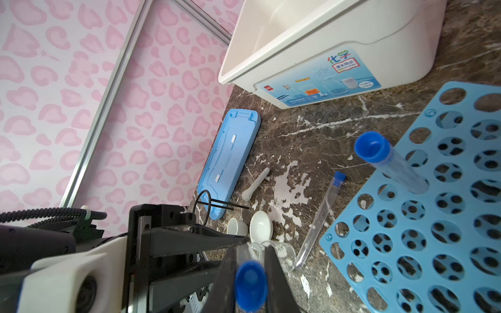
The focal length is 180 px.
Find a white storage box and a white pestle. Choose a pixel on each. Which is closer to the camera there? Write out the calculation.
White storage box: pixel (310, 51), depth ≈ 22.1 cm
White pestle: pixel (248, 192), depth ≈ 42.5 cm
Compare the depths: 22.1 < 42.5
Closer: white storage box
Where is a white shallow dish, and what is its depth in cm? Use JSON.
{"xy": [261, 226], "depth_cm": 35.6}
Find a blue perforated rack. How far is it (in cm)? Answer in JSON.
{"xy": [416, 247], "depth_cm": 15.0}
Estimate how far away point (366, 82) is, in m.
0.25
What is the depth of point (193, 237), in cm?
14.6
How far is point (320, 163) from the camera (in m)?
0.31
